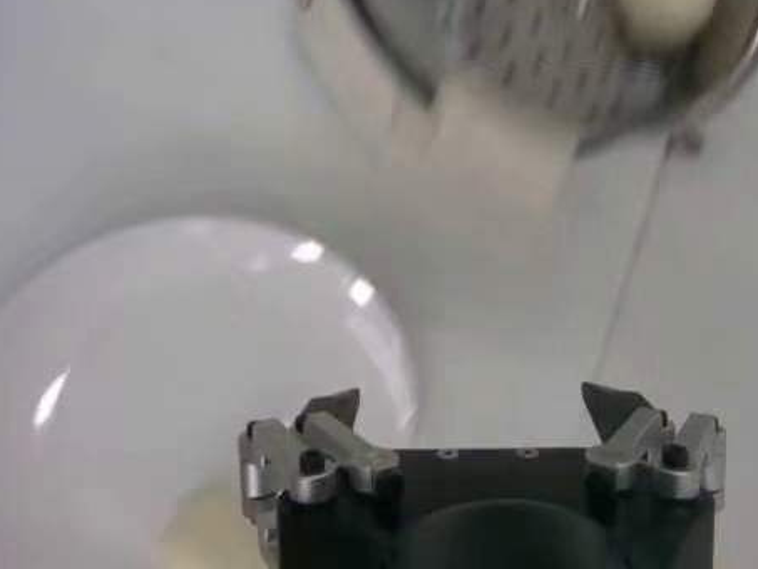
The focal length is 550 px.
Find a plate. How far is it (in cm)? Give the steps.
Position in the image: (198, 322)
Opposite edges: (89, 243), (205, 484)
Size in the image = √((205 − 89)² + (484 − 243)²) = 267 px
Physical size ≈ 19.7 cm
Depth = focal length × physical size ÷ size in the image = 550 × 19.7 ÷ 267 = 40.6 cm
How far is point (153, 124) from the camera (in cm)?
39.7
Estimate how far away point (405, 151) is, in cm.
33.6
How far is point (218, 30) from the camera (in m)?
0.411
